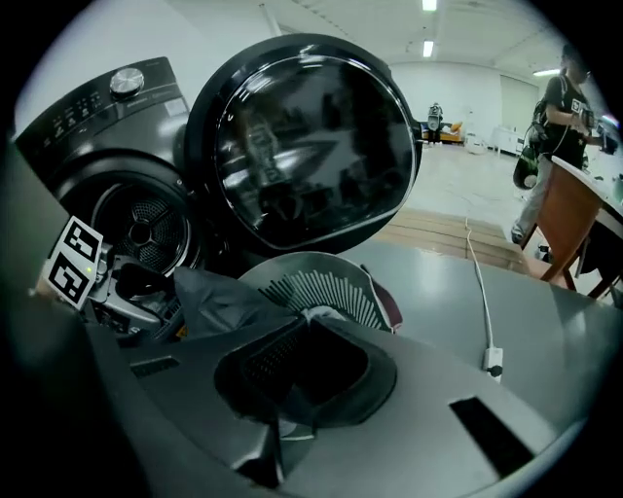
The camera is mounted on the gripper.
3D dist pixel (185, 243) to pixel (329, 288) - 691mm
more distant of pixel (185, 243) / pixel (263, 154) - pixel (185, 243)
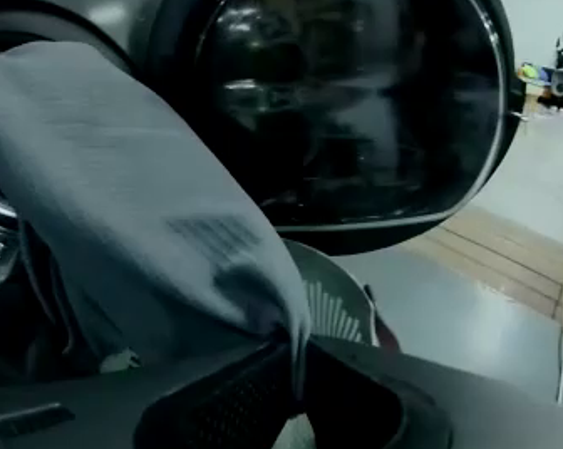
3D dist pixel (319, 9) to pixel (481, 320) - 664mm
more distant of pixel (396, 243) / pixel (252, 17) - pixel (396, 243)
